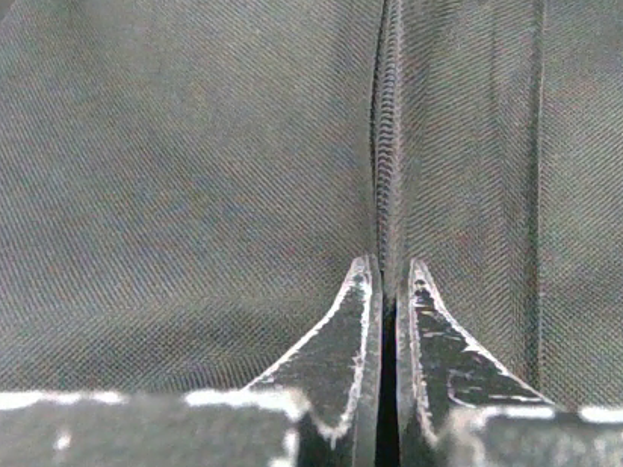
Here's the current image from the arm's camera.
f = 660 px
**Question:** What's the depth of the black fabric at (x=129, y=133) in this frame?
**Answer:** 21.3 cm

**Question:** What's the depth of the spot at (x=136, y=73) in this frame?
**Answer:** 21.8 cm

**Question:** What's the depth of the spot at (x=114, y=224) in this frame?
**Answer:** 20.3 cm

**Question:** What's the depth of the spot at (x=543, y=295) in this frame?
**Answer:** 17.0 cm

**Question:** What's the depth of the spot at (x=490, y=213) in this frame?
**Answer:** 17.7 cm

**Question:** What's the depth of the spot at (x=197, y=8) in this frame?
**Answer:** 21.6 cm

